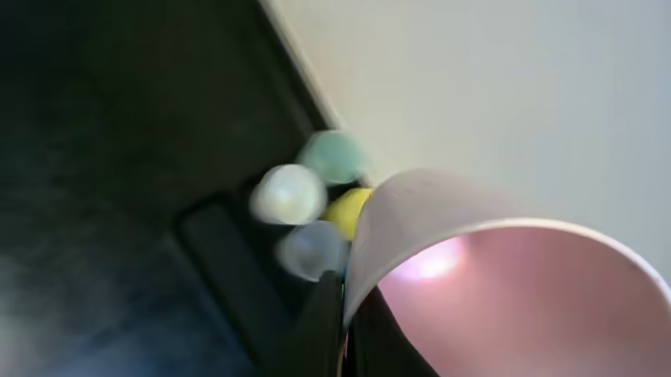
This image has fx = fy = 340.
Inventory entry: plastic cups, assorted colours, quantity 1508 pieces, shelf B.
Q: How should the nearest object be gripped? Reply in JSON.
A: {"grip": "by the rim or wall", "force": "gentle", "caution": "avoid squeezing it out of shape"}
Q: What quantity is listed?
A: The listed quantity is 1508 pieces.
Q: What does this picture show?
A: A large pale pink, cup-like object is close to the camera by the dark gripper, with several small, blurry coloured objects behind it between a dark area and a pale surface.
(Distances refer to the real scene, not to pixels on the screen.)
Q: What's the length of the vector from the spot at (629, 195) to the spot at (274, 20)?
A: 49.8 centimetres
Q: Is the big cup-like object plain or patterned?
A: Plain, with no pattern
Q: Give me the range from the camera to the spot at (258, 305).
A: 43.4 centimetres
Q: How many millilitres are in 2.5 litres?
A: 2500 millilitres
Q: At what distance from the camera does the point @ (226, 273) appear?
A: 42.3 centimetres
